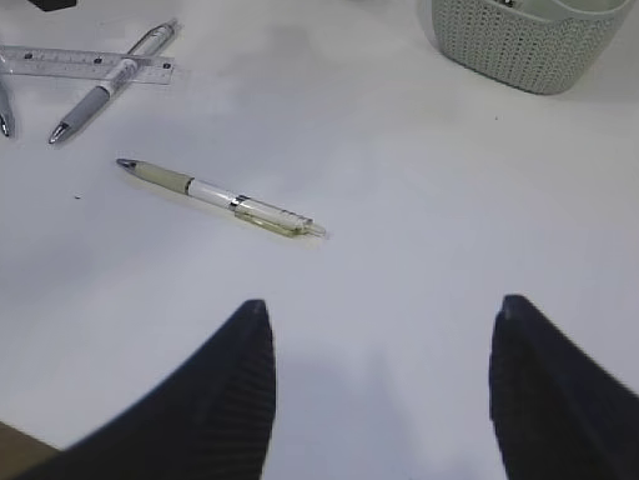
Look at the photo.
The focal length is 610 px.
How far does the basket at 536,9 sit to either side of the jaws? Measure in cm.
11.7 cm to the right
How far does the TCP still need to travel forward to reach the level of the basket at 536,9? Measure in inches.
about 13.7 in
